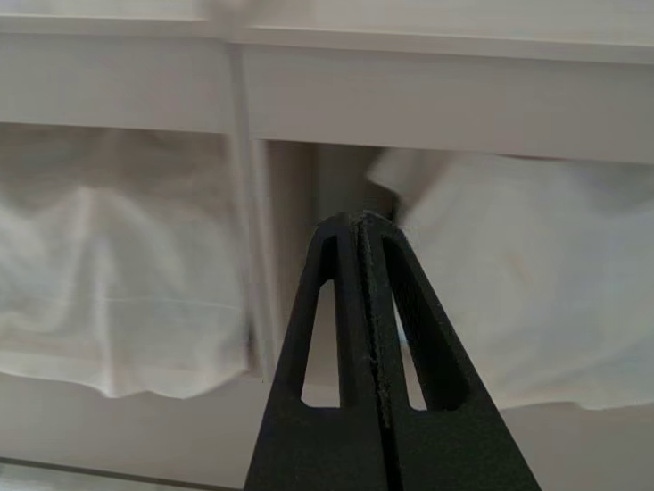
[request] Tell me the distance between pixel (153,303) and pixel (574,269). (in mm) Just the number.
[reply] 538
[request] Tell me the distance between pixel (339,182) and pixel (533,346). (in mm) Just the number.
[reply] 338
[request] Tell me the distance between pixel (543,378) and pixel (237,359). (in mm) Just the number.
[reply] 401
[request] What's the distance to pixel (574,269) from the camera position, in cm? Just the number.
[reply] 69.7
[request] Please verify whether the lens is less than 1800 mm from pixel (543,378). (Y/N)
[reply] Y.
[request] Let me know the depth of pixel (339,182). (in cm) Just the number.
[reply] 83.6
